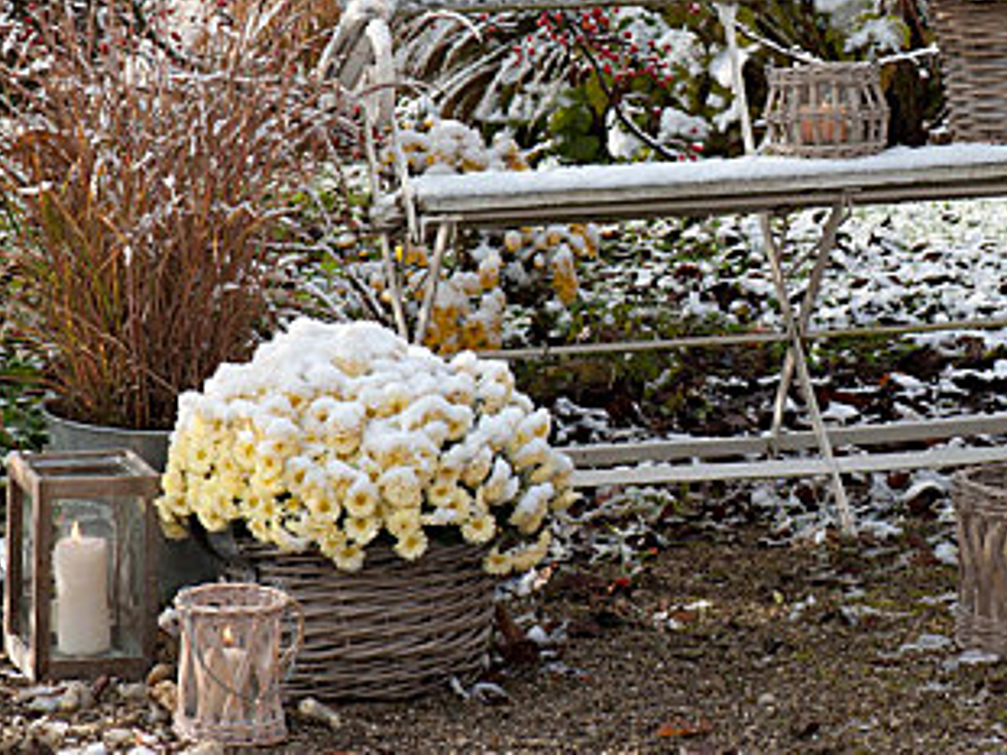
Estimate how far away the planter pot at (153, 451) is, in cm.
587.9
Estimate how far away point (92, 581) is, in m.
5.410
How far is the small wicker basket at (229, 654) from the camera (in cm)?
491.8
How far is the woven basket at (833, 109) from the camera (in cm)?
679.7
